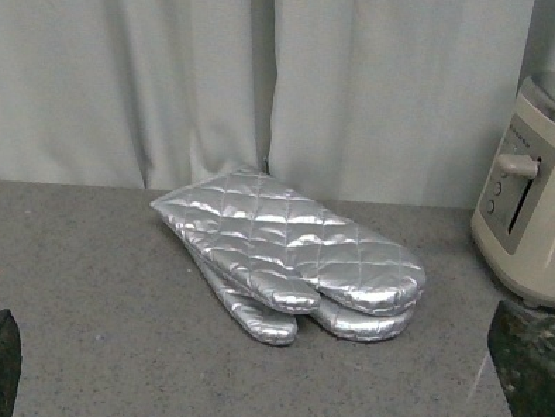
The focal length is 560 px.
How much lateral travel brings the tool tip in line with the silver quilted oven mitt at (275, 254) in inches? -> Approximately 2.7 inches to the right.
How far ahead along the tool axis is the silver quilted oven mitt at (275, 254) from the TCP in inches? -> It's 14.8 inches.
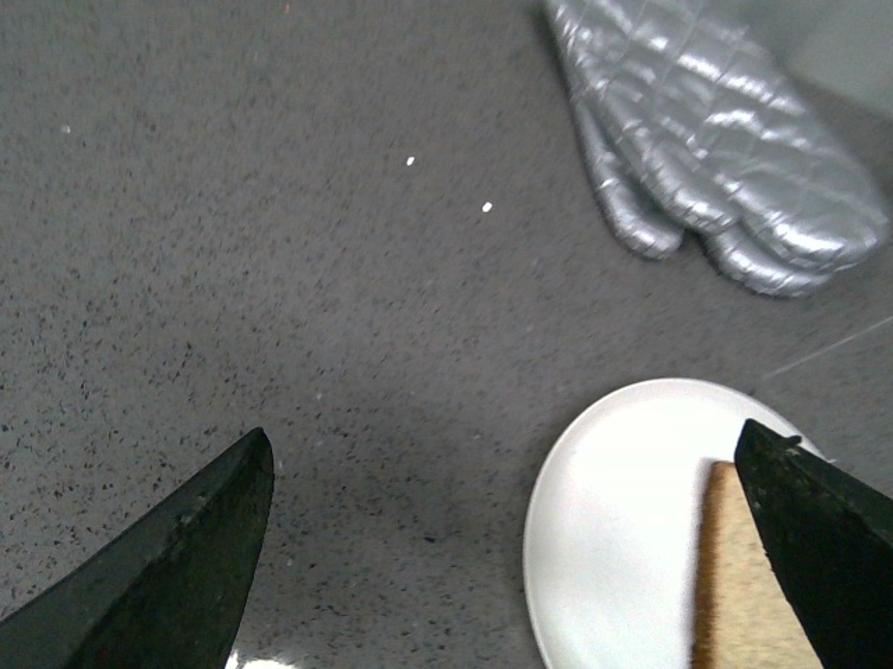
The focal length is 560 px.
How much lateral travel brings the tool tip in line with the silver quilted oven mitt at (702, 142) in inches? -> Approximately 6.1 inches to the right.
How far ahead along the tool axis is the silver quilted oven mitt at (702, 142) from the TCP in inches? -> It's 11.6 inches.
